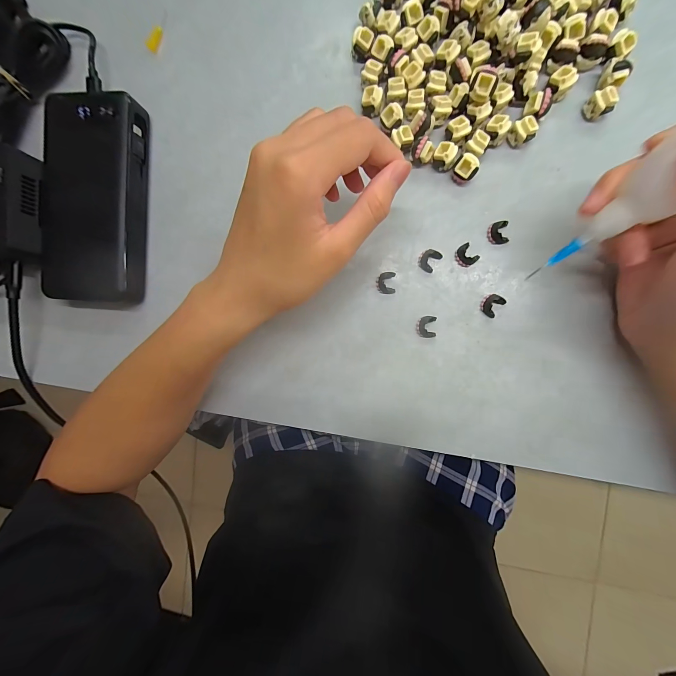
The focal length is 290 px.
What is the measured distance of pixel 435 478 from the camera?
0.39m

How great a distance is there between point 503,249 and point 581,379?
10.7cm

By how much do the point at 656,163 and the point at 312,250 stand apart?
0.17 m

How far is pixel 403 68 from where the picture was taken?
0.679 feet

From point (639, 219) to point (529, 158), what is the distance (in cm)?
9.2

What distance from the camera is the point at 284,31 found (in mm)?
225

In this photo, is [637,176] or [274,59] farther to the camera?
[274,59]

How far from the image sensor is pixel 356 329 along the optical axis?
22.8 centimetres

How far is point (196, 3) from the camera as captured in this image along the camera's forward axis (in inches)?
9.20

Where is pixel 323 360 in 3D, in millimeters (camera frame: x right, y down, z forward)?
(-11, 18, 230)

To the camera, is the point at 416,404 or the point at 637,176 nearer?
the point at 637,176

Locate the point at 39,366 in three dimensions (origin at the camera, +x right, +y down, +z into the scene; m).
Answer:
(-0.265, 0.025, 0.261)

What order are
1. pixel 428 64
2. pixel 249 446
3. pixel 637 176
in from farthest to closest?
pixel 249 446, pixel 428 64, pixel 637 176

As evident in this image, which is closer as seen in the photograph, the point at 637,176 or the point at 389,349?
the point at 637,176

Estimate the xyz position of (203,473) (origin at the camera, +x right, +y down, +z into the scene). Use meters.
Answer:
(-0.491, 0.498, 1.076)

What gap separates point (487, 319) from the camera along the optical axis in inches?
8.49

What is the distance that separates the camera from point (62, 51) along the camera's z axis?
24.2 centimetres

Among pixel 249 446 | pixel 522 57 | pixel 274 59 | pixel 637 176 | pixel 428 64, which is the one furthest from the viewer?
pixel 249 446

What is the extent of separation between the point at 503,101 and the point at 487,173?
44 millimetres

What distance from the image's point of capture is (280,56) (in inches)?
8.91

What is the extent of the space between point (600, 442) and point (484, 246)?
0.16 m

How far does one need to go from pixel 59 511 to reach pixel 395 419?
0.23 meters

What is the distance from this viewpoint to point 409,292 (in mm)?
222
